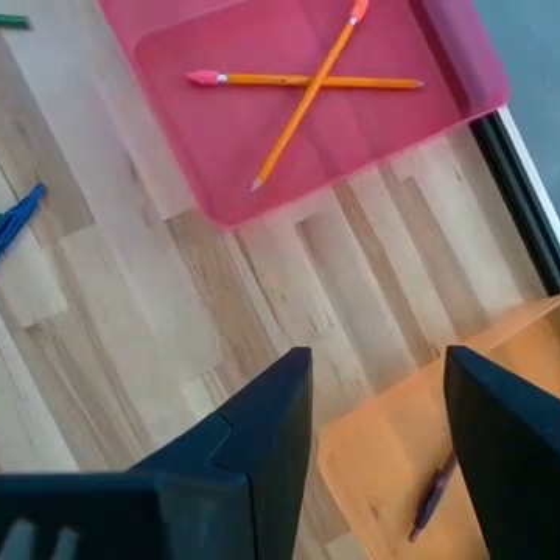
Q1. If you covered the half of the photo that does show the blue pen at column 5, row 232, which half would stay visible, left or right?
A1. right

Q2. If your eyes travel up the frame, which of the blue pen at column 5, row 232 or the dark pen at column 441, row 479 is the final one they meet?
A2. the blue pen

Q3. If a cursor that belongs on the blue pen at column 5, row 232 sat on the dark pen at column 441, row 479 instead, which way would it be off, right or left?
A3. right

